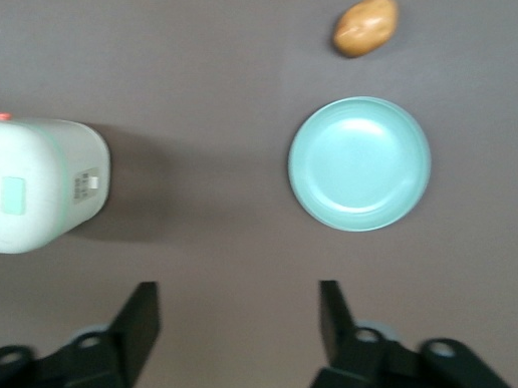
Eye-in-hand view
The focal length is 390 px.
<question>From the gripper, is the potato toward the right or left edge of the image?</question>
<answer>right</answer>
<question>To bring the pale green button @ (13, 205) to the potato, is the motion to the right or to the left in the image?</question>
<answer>right</answer>
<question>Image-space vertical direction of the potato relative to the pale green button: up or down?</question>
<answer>up</answer>
